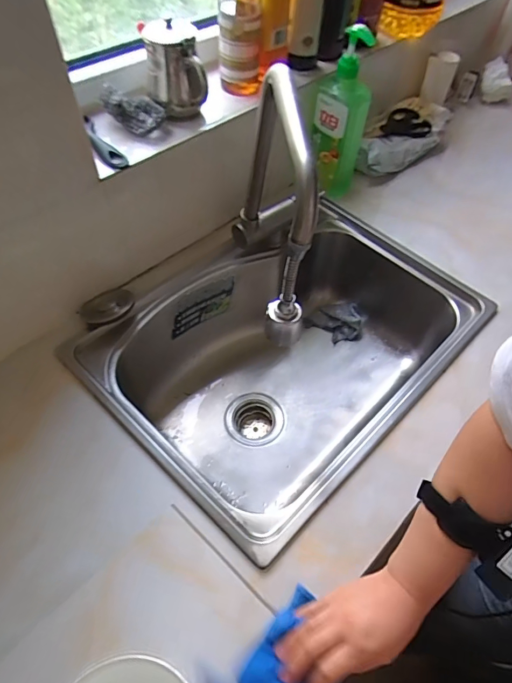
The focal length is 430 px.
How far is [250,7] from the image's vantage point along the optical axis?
705mm

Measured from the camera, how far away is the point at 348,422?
792mm

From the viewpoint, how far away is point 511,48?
3.846ft

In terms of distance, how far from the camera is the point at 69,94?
528 mm

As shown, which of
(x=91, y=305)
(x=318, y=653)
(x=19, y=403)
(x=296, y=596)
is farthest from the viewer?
(x=91, y=305)

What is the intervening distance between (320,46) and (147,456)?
756mm

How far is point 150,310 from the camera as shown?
0.713 m

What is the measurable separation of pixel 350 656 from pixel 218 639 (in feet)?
0.443

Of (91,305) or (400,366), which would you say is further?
(400,366)

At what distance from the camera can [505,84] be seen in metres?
1.136

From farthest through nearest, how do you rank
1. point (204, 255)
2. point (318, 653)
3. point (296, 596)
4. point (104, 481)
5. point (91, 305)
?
1. point (204, 255)
2. point (91, 305)
3. point (104, 481)
4. point (296, 596)
5. point (318, 653)

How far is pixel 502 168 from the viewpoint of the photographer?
102.2 centimetres

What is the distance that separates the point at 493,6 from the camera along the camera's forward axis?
1069 millimetres

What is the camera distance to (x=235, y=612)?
1.404ft

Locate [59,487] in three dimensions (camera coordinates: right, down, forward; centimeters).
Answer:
(-24.5, 18.7, 52.5)

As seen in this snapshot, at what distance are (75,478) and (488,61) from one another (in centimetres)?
133.3

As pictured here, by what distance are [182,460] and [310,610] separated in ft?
0.775

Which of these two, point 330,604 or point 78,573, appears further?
point 78,573

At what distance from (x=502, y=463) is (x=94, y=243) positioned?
61.4 centimetres

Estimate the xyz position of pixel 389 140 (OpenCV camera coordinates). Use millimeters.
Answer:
(288, -423, 952)

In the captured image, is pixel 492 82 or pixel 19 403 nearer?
pixel 19 403

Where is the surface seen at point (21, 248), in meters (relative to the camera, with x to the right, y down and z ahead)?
(-0.330, -0.125, 0.634)

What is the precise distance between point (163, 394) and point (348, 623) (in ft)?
1.799
